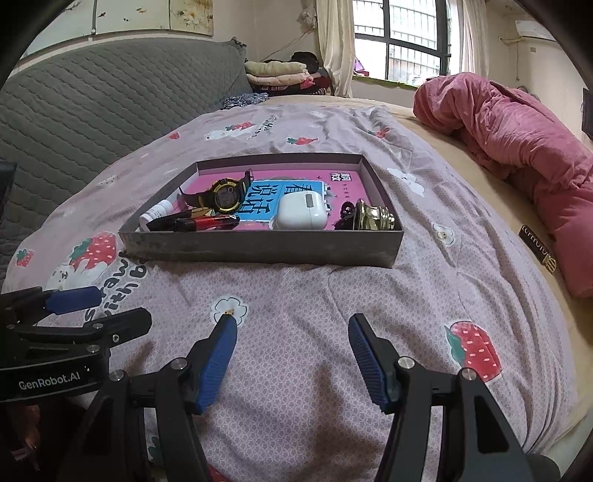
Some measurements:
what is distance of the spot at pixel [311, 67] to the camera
~1738 mm
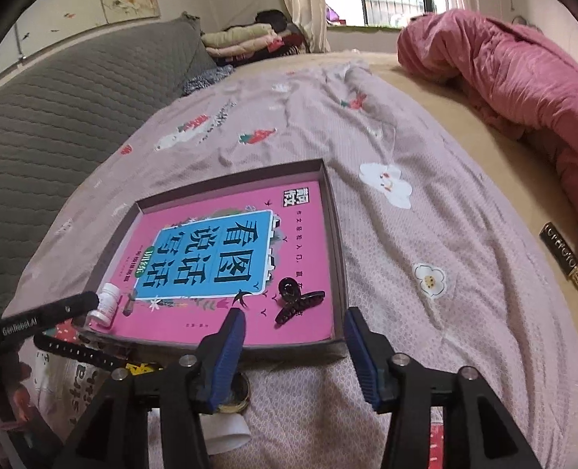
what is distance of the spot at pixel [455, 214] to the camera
~221 mm
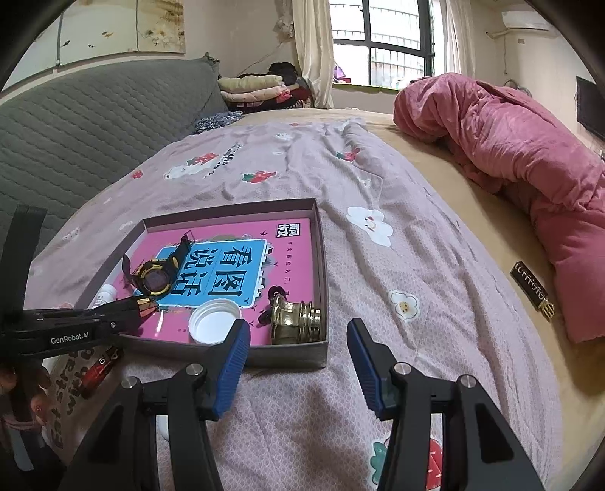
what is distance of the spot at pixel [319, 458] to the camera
~118 mm
